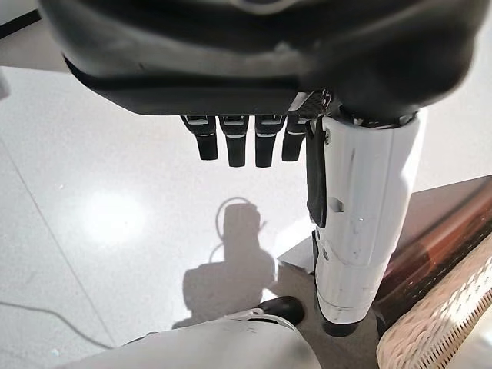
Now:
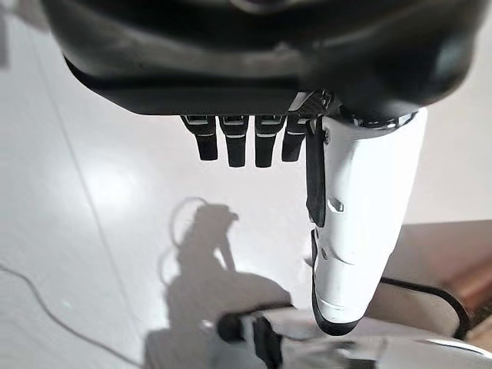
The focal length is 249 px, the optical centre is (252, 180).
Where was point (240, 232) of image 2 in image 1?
[209, 249]
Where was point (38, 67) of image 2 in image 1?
out of view
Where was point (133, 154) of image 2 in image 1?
[94, 196]
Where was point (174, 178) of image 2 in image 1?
[137, 211]
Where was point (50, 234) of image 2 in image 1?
[30, 289]
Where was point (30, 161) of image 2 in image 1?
[1, 224]
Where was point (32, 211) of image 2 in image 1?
[11, 271]
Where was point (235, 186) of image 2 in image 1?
[197, 206]
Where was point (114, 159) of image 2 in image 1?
[77, 206]
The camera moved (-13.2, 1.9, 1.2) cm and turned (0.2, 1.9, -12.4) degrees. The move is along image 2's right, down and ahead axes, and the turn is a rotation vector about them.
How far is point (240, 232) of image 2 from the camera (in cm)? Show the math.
In image 1: (209, 249)
Lens distortion: small
Corrected for the turn = (209, 249) rotated by (-0.2, -1.9, 12.4) degrees = (186, 239)
Parallax in x = 186 − 240 = -54 px
Pixels from centre = 186 − 252 = -66 px
Depth = (focal length × move right − pixels from centre × move ahead) / parallax = (249 × (-13.2) − (-66) × 1.2) / (-54) = (-3286.8 − (-79.2)) / (-54) = -3207.6 / (-54) = 59.4 cm
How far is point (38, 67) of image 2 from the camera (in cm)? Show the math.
In image 1: out of view, so can't triangulate
Estimated depth ≈ 64.2 cm
